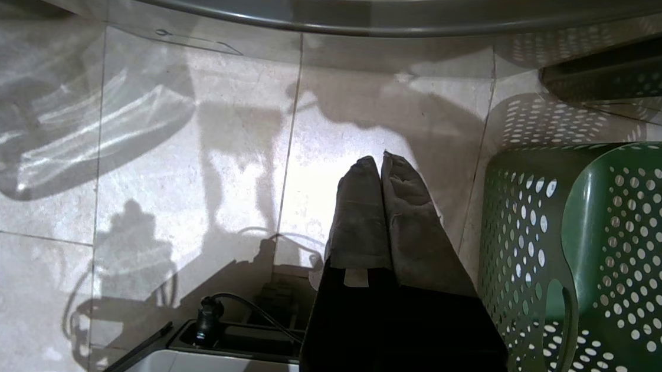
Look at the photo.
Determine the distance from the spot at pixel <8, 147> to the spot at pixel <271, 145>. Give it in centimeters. 48.0 cm
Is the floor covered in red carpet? No, it's pale tile.
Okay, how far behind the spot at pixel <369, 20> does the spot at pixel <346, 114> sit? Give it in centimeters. 32.3 cm
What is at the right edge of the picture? A green perforated basket.
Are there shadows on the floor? Yes, several.
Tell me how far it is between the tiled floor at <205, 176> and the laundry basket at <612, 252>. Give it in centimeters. 74.4 cm
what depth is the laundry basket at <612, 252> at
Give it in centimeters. 64.6 cm
